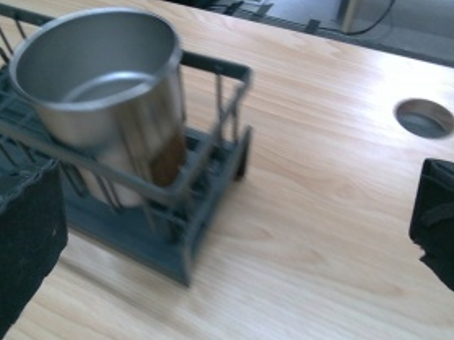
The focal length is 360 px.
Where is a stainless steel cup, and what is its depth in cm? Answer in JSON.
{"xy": [95, 67], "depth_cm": 20.5}
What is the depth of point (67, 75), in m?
0.198
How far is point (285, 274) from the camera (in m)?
0.222
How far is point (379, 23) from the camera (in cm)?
153.7
